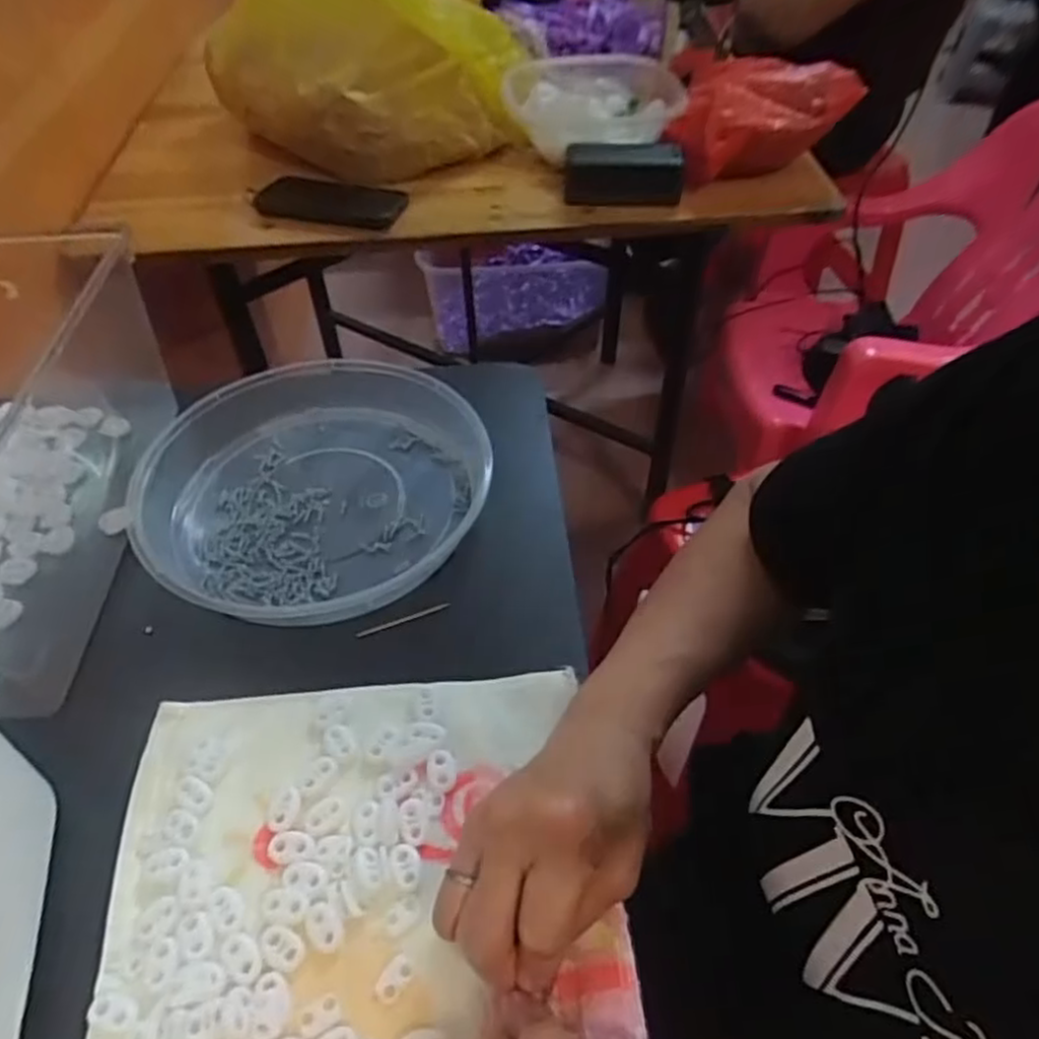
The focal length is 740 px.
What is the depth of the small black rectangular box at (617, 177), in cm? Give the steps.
Endpoints: (563, 174), (684, 174)
Actual size ≈ 13.4 cm
Apparent size = 684 − 563 = 121 px
Depth = focal length × actual size ÷ apparent size = 740 × 13.4 ÷ 121 = 82.0 cm
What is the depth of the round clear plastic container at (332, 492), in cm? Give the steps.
Endpoints: (126, 494), (489, 492)
Actual size ≈ 25.2 cm
Apparent size = √((489 − 126)² + (494 − 492)²) = 363 px
Depth = focal length × actual size ÷ apparent size = 740 × 25.2 ÷ 363 = 51.4 cm
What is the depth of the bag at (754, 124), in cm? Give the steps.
Endpoints: (686, 92), (866, 92)
Actual size ≈ 20.8 cm
Apparent size = 866 − 686 = 180 px
Depth = focal length × actual size ÷ apparent size = 740 × 20.8 ÷ 180 = 85.5 cm
